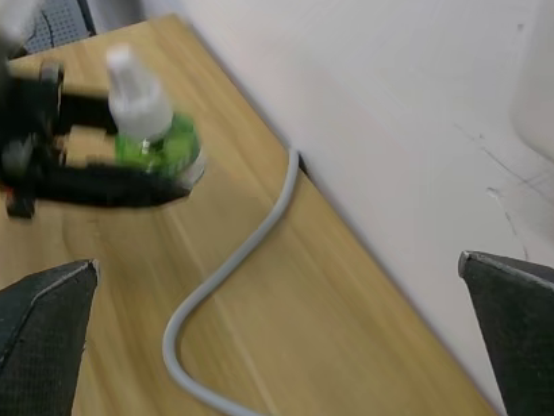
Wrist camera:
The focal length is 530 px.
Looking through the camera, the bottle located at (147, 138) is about 12.1 inches away.
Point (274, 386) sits 11.6 inches from the camera.
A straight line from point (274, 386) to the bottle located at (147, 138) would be 6.3 inches long.
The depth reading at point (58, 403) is 3.1 inches.
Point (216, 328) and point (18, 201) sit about 5.4 inches from each other.
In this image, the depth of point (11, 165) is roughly 10.5 inches.
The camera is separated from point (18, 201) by 11.3 inches.
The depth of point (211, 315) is 12.8 inches.
